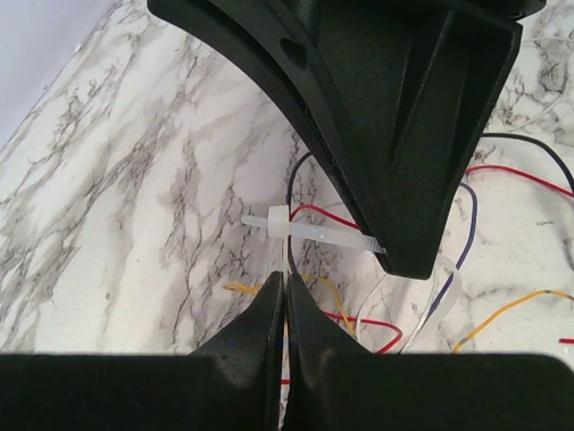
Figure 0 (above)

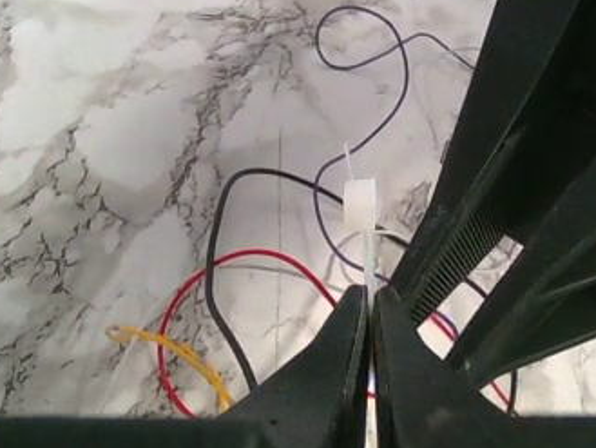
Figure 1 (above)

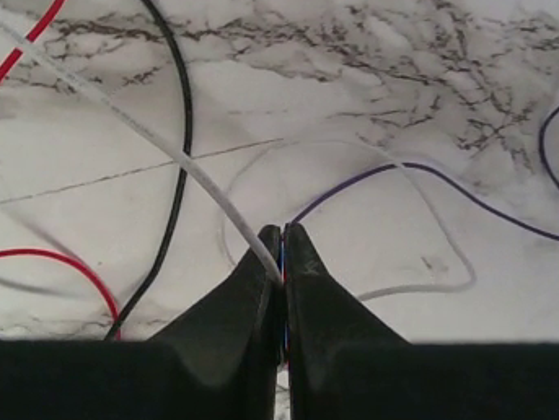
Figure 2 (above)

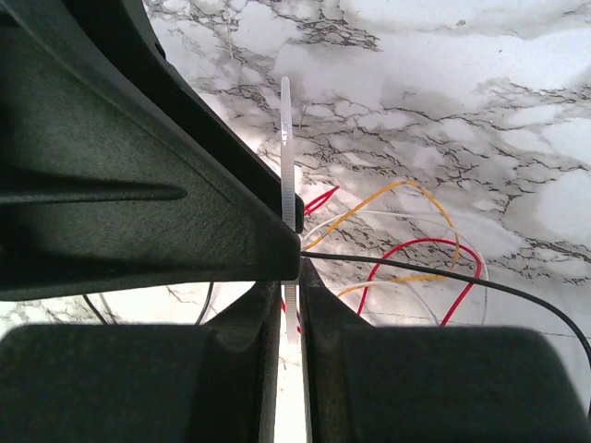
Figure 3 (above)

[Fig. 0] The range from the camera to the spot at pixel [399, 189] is 134 mm.
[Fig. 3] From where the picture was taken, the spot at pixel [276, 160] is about 264 mm away.
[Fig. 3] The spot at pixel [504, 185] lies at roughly 216 mm from the camera.
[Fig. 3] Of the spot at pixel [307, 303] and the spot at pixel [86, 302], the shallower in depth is the spot at pixel [307, 303].
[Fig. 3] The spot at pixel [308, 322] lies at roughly 85 mm from the camera.
